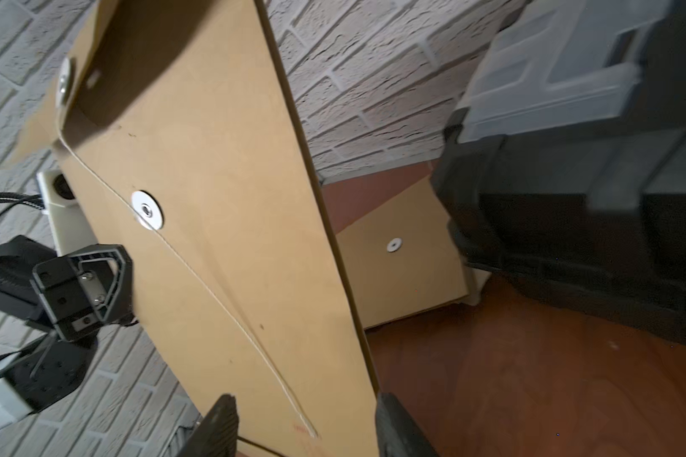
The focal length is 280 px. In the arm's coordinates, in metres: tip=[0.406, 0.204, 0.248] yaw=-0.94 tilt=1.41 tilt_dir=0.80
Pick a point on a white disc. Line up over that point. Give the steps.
White disc: at (149, 213)
Spot straight below the gripper: below the picture
Error right in the picture ≈ -0.069 m
Error up in the picture ≈ 0.111 m
Picture right, in the arm's axes = (cos(yaw), sin(yaw)) = (cos(-0.94), sin(-0.94)) = (0.590, -0.808)
Picture up, in the arm's axes = (-sin(yaw), cos(yaw)) = (0.808, 0.590)
Move = error right * picture right + error up * picture up = -0.069 * (0.590, -0.808) + 0.111 * (0.808, 0.590) = (0.049, 0.121) m
New position = tip + move = (0.406, 0.204) + (0.049, 0.121) = (0.455, 0.325) m
Distance to move = sqrt(0.049^2 + 0.121^2) = 0.131 m
Lined up already (within 0.02 m)? 0.131 >= 0.02, so no
